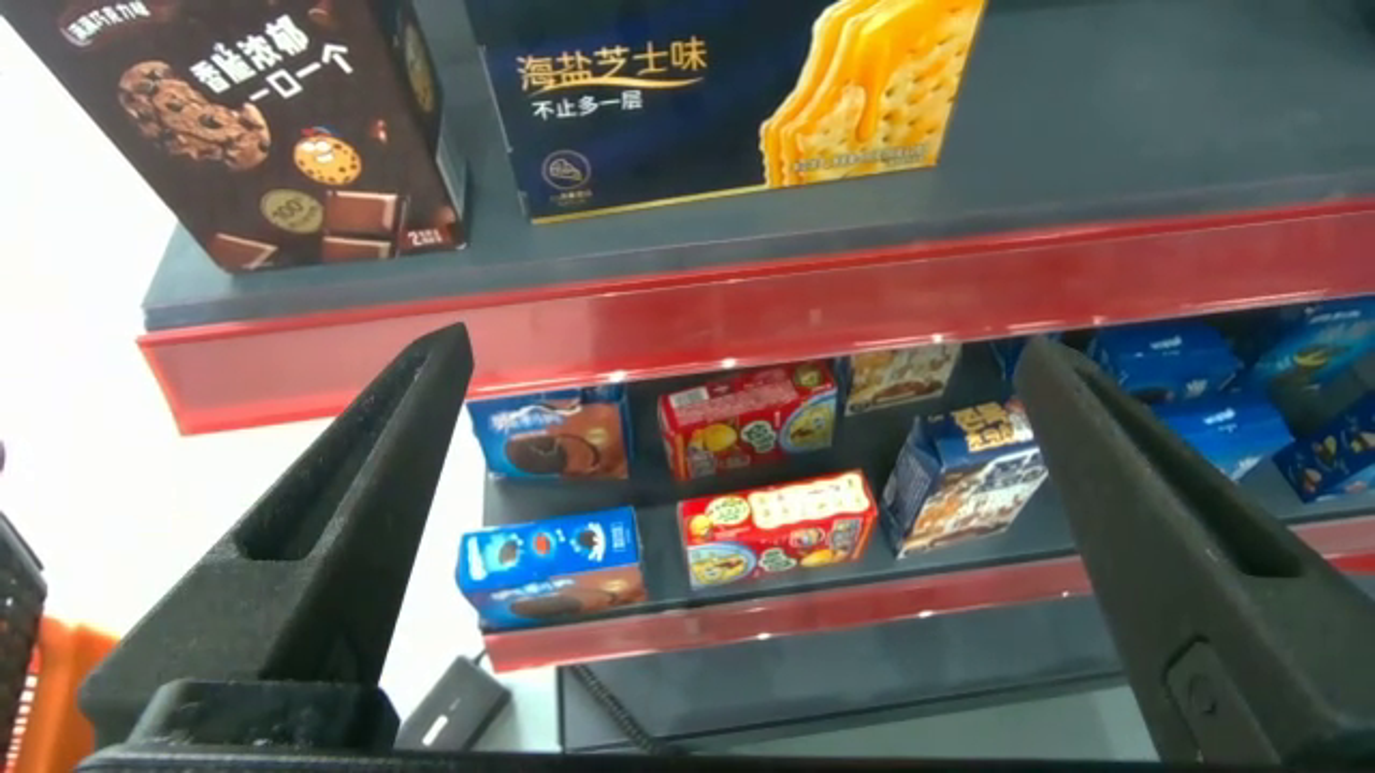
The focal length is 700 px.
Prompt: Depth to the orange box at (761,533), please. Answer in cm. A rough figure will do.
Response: Its depth is about 50 cm.

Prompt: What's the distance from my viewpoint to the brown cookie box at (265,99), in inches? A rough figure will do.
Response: 7 in.

